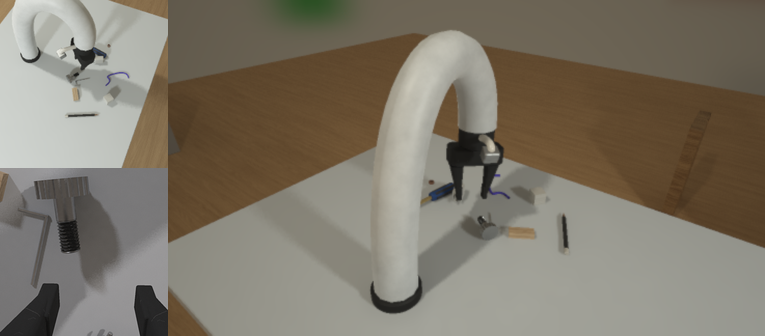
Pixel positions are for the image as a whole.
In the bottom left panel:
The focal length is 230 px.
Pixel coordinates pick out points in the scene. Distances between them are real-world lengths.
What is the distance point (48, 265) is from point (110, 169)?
96 millimetres

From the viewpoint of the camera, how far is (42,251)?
0.20 m

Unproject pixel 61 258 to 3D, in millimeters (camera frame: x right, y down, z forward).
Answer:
(-20, 6, 207)

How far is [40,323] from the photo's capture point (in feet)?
0.36

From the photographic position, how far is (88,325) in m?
0.23

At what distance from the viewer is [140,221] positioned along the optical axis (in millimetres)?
198

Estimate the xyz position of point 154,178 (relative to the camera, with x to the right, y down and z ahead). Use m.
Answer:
(0.058, -0.061, 0.187)

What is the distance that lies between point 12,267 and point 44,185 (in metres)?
0.09

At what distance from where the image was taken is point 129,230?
20.0cm

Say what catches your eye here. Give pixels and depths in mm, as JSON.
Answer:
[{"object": "hex key", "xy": [41, 239], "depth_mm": 198}, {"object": "bolt", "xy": [64, 206], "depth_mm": 167}]

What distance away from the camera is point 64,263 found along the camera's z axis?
0.21 meters

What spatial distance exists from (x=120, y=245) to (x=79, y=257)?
0.04m

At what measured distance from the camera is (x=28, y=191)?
190 mm

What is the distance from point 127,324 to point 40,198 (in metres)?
0.15

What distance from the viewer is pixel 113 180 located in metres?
0.19
